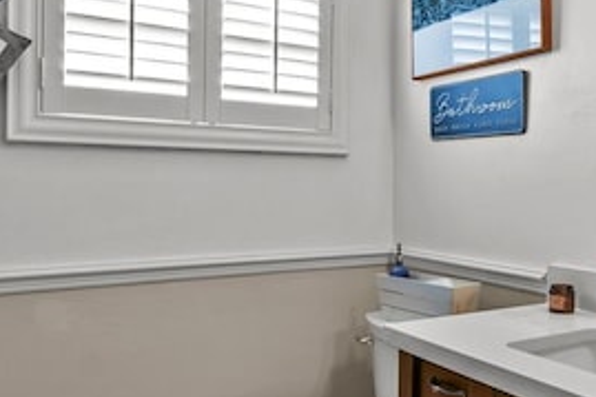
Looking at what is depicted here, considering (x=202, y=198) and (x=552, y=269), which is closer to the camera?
(x=552, y=269)

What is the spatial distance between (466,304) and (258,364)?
79 centimetres

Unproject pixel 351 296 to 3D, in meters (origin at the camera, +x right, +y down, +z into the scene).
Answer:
(0.22, 0.38, 2.50)

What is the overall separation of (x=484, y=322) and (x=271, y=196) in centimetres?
103

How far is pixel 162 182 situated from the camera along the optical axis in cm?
223

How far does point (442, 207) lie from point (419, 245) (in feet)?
0.66

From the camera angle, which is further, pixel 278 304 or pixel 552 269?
pixel 278 304

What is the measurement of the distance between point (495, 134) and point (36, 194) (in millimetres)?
1397

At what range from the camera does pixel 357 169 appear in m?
2.53

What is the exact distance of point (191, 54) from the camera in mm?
2250

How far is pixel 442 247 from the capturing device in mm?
2271

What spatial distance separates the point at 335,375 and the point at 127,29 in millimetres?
1412

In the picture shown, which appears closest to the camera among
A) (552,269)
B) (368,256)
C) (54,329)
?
(552,269)

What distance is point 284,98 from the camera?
2384 mm

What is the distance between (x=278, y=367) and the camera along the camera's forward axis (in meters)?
2.39

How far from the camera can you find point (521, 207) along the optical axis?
6.21ft

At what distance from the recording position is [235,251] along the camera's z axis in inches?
91.9

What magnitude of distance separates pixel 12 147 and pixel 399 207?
132 centimetres

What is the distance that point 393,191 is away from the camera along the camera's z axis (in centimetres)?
258

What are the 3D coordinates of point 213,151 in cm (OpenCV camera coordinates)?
(-27, -16, 229)

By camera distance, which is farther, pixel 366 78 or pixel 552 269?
pixel 366 78

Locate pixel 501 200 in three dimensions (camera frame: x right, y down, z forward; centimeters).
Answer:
(65, 1, 198)

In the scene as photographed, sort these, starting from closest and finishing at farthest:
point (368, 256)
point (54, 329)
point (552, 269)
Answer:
point (552, 269)
point (54, 329)
point (368, 256)
